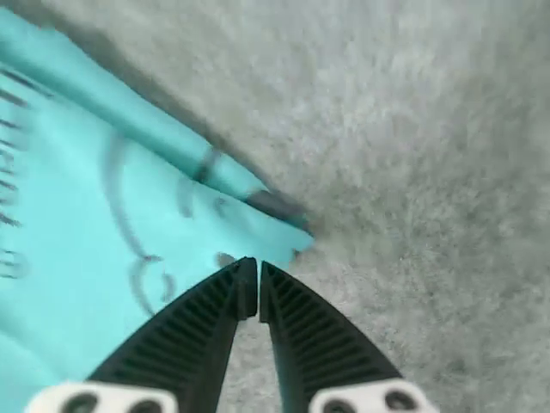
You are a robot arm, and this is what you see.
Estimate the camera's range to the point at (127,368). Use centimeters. 8.2
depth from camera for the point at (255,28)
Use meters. 0.134
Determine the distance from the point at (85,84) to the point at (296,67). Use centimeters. 7.3
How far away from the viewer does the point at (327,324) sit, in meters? 0.100
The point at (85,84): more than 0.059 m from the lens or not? Yes.
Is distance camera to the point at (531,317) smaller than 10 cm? No.
